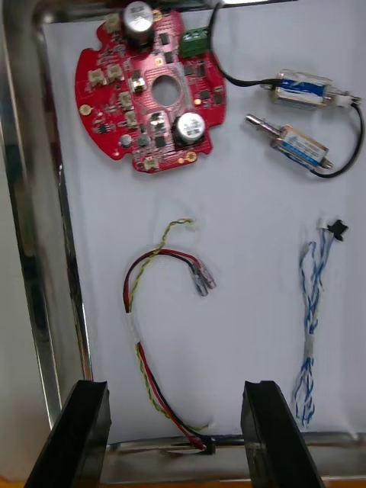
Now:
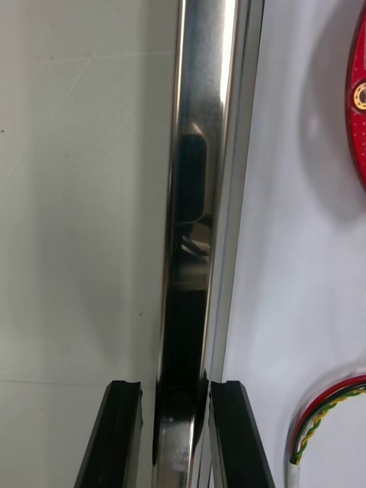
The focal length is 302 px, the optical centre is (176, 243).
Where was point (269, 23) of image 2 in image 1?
[55, 83]
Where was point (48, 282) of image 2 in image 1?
out of view
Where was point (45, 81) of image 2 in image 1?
out of view
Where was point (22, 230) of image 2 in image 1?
out of view
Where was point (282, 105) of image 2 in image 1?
[70, 116]
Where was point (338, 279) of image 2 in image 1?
[120, 196]
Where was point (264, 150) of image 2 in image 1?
[67, 138]
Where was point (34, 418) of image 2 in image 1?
out of view
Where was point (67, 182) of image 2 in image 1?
out of view
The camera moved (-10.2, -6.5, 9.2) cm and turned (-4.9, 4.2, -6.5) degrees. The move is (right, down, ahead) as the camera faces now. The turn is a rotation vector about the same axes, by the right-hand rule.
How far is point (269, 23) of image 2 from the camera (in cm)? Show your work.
In image 1: (55, 83)
Lens distortion: too large to triangulate
Estimated depth ≈ 8.1 cm
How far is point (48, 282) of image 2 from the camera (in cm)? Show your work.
In image 1: out of view, so can't triangulate
Estimated depth ≈ 10.4 cm
